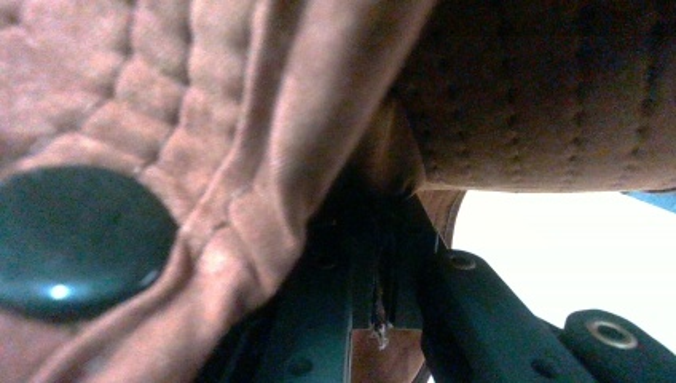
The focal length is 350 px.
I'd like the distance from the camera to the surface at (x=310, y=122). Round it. 0.06 m.
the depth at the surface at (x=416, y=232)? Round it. 0.09 m.
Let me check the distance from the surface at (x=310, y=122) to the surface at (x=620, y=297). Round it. 0.41 m.
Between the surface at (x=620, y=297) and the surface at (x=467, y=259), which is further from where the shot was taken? The surface at (x=620, y=297).
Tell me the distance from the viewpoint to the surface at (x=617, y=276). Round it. 0.36 m.
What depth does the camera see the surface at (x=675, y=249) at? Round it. 0.38 m.
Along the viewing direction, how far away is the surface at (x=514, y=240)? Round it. 0.42 m.
